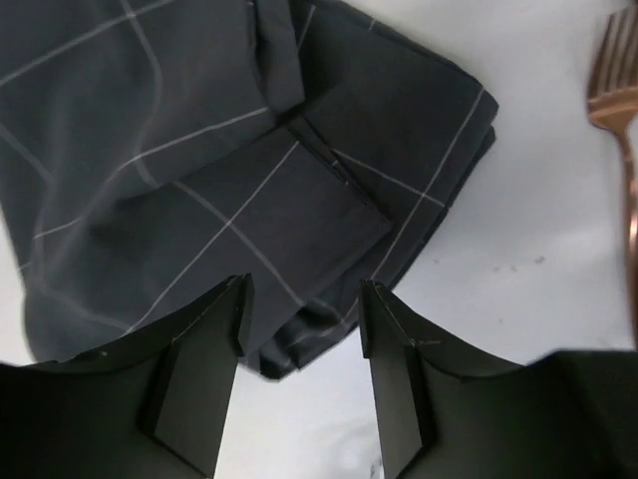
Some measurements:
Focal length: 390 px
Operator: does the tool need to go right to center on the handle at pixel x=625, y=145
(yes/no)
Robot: Yes
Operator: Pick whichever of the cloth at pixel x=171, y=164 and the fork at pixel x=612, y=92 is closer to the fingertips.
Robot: The cloth
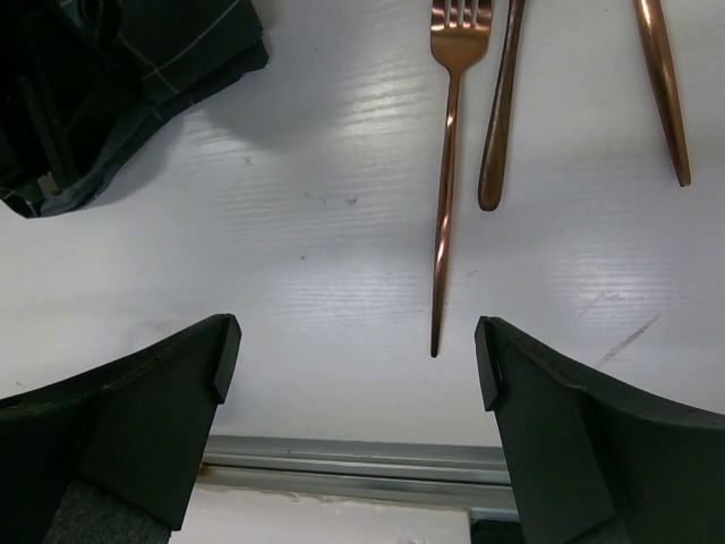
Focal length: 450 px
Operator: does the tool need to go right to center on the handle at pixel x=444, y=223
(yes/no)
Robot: Yes
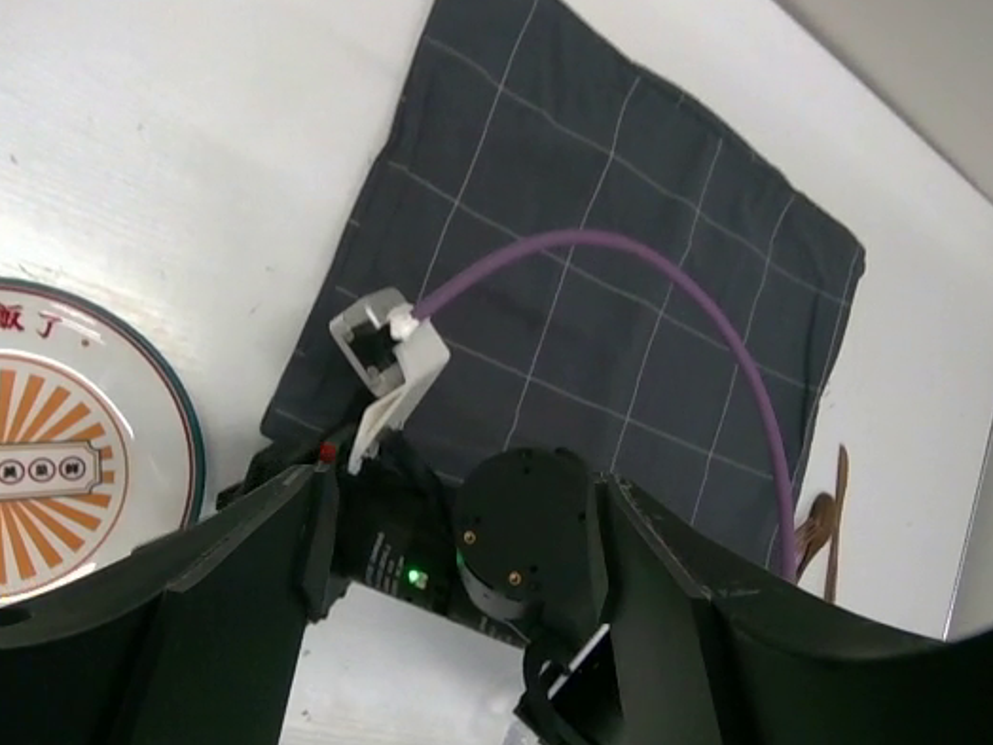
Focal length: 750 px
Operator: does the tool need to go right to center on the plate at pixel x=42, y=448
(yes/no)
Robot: No
